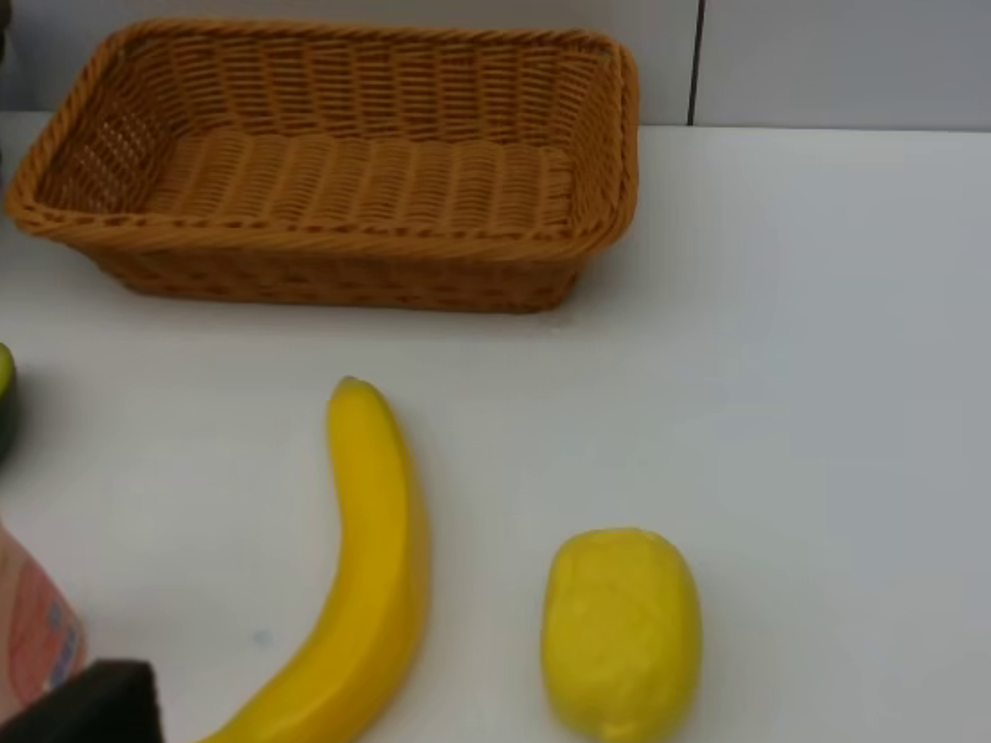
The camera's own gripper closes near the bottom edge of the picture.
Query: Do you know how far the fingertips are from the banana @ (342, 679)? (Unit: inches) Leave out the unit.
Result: 11.1
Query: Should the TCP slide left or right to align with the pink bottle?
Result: left
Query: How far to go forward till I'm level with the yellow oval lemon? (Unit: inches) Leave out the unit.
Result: 8.9
